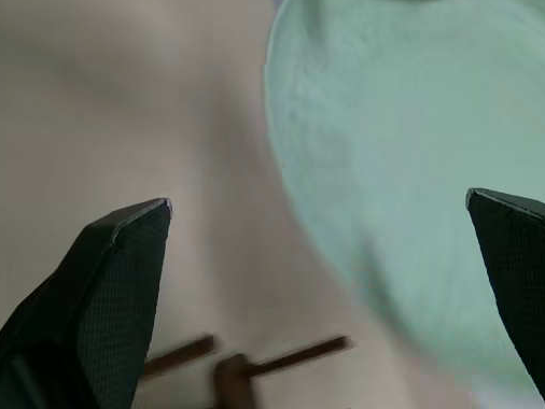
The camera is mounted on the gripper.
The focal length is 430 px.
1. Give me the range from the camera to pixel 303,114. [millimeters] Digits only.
166
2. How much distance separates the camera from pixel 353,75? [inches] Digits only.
7.1
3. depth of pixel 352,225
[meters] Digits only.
0.153
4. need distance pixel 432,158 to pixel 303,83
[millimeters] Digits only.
62
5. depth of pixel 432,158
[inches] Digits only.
7.0
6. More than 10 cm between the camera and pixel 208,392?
Yes.
